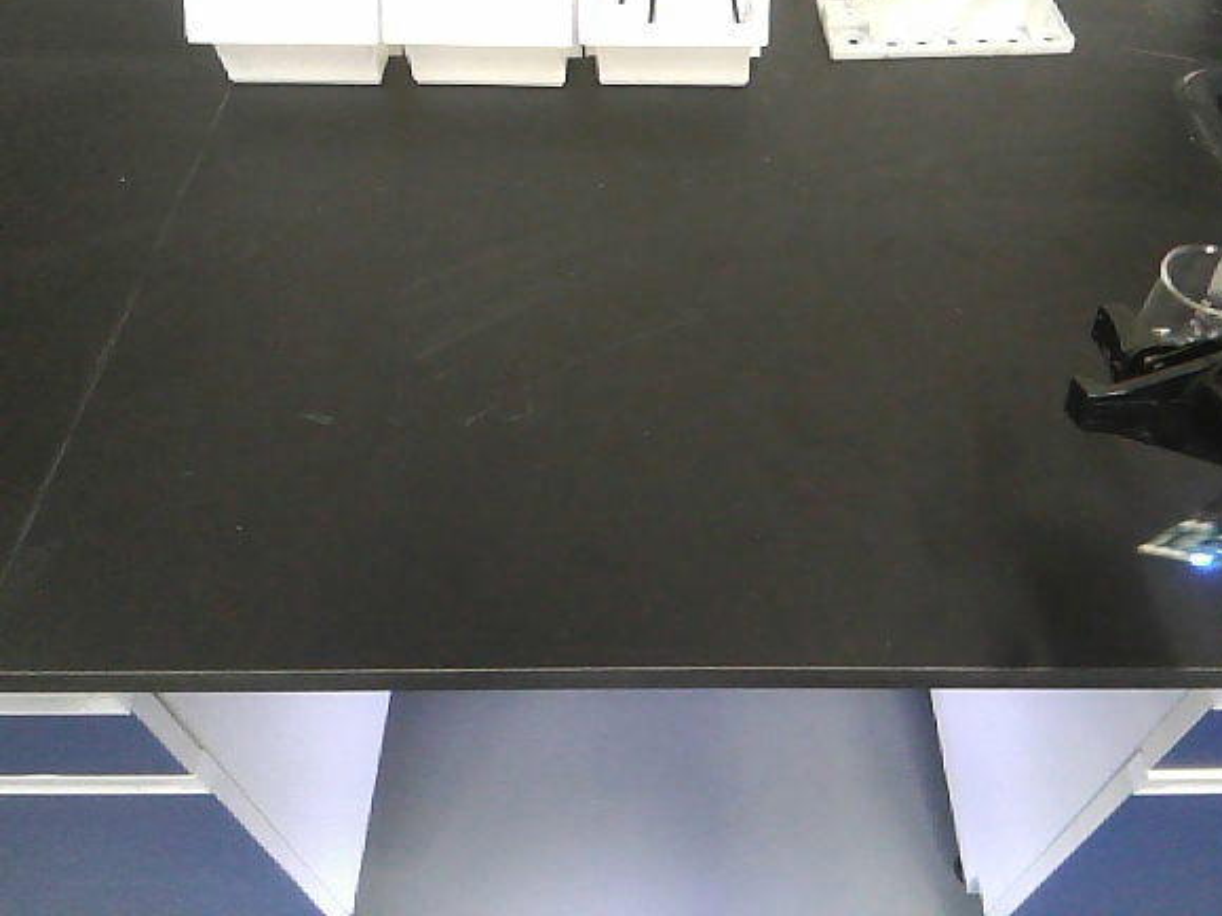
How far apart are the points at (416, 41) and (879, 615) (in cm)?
59.9
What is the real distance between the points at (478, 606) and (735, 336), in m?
0.260
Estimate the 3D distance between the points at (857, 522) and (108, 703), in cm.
47.3
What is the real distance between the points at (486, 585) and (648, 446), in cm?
13.4
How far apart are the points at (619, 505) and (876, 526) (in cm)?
15.3
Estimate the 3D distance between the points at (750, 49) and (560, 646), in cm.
53.2
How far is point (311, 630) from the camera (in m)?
0.573
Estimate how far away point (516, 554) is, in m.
0.601
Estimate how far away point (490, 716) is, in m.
1.341
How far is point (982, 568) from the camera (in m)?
0.597
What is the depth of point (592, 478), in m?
0.637
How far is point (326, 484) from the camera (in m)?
0.628
